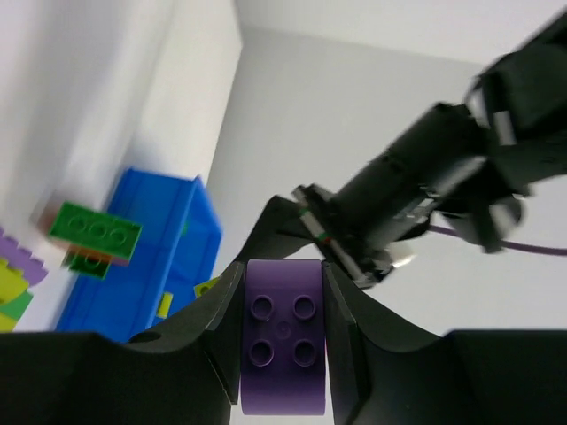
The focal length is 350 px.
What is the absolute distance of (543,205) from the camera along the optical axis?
0.760 metres

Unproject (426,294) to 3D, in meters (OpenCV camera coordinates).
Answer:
(0.280, 0.159, 0.713)

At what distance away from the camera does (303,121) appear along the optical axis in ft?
2.581

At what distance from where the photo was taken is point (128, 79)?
1.201 feet

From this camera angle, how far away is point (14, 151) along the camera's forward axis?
0.245 metres

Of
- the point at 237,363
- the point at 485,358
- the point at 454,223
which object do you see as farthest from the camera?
the point at 454,223

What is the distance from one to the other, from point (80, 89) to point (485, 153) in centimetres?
32.4

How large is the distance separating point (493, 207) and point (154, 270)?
1.007 feet

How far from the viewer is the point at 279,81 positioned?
80.4 cm

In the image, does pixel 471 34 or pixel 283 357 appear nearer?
pixel 283 357

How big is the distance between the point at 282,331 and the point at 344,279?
30mm

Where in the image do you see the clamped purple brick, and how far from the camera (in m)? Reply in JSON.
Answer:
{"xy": [283, 336], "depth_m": 0.123}

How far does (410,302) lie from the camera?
2.331ft

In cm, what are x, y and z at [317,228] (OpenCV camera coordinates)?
(1.9, 0.8, 23.7)

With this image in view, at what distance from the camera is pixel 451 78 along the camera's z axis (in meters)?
0.800

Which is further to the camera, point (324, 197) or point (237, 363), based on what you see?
point (324, 197)

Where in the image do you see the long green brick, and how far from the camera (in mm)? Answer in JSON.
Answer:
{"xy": [95, 230], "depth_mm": 287}

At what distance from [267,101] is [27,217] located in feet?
2.001

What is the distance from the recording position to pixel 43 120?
266mm
